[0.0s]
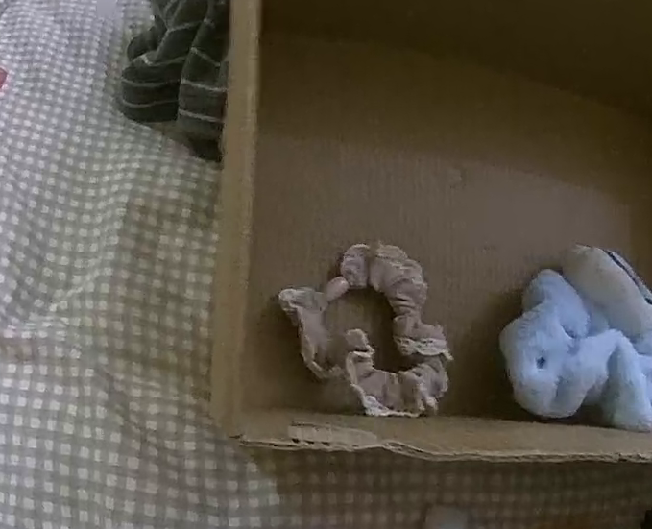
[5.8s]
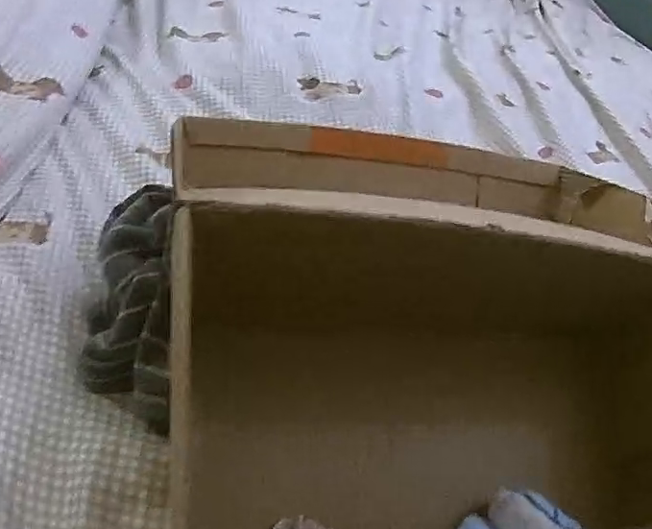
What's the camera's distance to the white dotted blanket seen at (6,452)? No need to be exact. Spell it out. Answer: Two hundred seventy millimetres.
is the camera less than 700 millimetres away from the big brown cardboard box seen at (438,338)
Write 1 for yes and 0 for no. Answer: 1
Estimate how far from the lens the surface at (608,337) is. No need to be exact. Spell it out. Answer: Three hundred fifty-four millimetres.
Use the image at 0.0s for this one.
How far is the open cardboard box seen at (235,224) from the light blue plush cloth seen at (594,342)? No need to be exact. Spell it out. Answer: One hundred sixty-two millimetres.
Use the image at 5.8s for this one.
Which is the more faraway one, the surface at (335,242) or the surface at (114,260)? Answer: The surface at (114,260).
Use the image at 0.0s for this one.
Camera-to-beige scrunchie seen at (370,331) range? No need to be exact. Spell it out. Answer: Two hundred forty-eight millimetres.
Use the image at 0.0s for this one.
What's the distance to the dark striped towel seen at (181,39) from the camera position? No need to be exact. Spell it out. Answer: Two hundred seventy-four millimetres.
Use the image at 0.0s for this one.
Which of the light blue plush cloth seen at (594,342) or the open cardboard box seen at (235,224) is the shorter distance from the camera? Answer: The open cardboard box.
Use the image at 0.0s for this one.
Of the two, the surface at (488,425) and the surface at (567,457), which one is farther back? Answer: The surface at (488,425).
